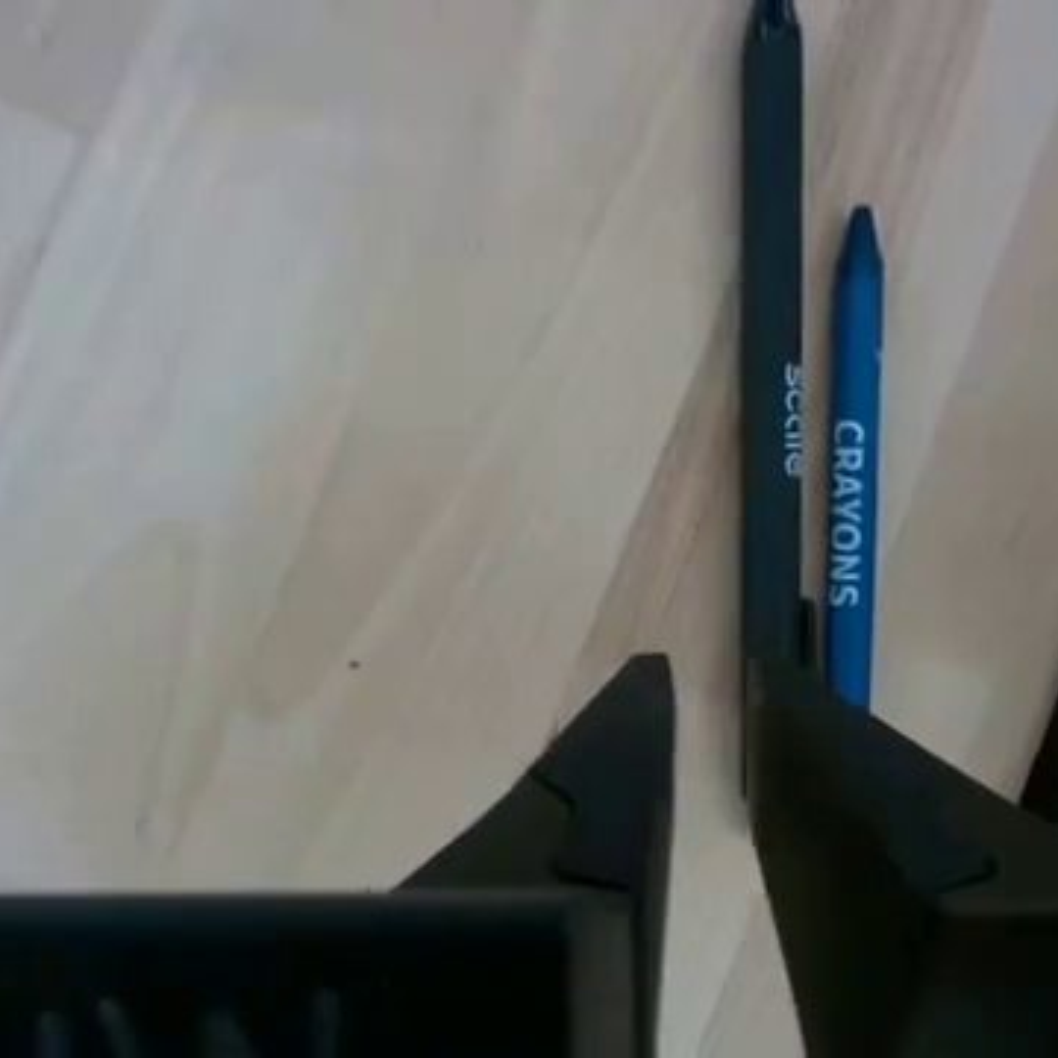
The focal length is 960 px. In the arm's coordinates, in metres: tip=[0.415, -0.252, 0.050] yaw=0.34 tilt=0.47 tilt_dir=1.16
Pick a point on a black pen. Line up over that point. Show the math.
Black pen: pixel (774, 351)
Spot straight below the gripper: (582, 652)
Offset right in the image ≈ 0.030 m
Offset up in the image ≈ 0.049 m
Image right, in the arm's axes = (cos(yaw), sin(yaw)) = (cos(0.34), sin(0.34)) = (0.943, 0.333)
Image up, in the arm's axes = (-sin(yaw), cos(yaw)) = (-0.333, 0.943)
Move = offset right · image right + offset up · image up = 0.030 · (0.943, 0.333) + 0.049 · (-0.333, 0.943) = (0.012, 0.056) m
New position = tip + move = (0.415, -0.252) + (0.012, 0.056) = (0.427, -0.196) m
Length of the move = √(0.012² + 0.056²) = 0.057 m
Lined up before moving (within 0.02 m)? 0.057 ≥ 0.02, so no
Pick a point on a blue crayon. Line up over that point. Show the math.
Blue crayon: pixel (847, 442)
Spot straight below the gripper: (582, 652)
Offset right in the image ≈ 0.045 m
Offset up in the image ≈ 0.034 m
Image right, in the arm's axes = (cos(yaw), sin(yaw)) = (cos(0.34), sin(0.34)) = (0.943, 0.333)
Image up, in the arm's axes = (-sin(yaw), cos(yaw)) = (-0.333, 0.943)
Move = offset right · image right + offset up · image up = 0.045 · (0.943, 0.333) + 0.034 · (-0.333, 0.943) = (0.031, 0.047) m
New position = tip + move = (0.415, -0.252) + (0.031, 0.047) = (0.446, -0.205) m
Length of the move = √(0.031² + 0.047²) = 0.056 m
Lined up before moving (within 0.02 m)? 0.056 ≥ 0.02, so no
